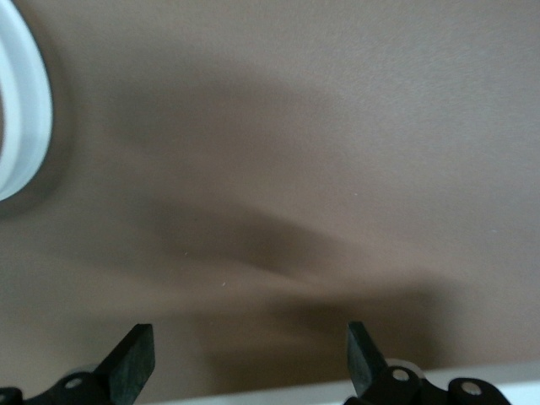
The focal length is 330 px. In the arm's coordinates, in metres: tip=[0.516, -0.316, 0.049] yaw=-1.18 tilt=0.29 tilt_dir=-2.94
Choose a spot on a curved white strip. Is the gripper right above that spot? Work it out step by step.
Curved white strip: at (25, 89)
Where the gripper would land: (262, 264)
Error right in the image ~ -0.122 m
Error up in the image ~ 0.116 m
Image right, in the arm's axes = (cos(yaw), sin(yaw)) = (cos(-1.18), sin(-1.18)) = (0.381, -0.925)
Image up, in the arm's axes = (-sin(yaw), cos(yaw)) = (0.925, 0.381)
Move = error right * image right + error up * image up = -0.122 * (0.381, -0.925) + 0.116 * (0.925, 0.381) = (0.061, 0.157) m
Goal = tip + move = (0.516, -0.316) + (0.061, 0.157) = (0.577, -0.159) m
Distance to move = sqrt(0.061**2 + 0.157**2) = 0.168 m
Lined up (within 0.02 m)? 0.168 >= 0.02, so no
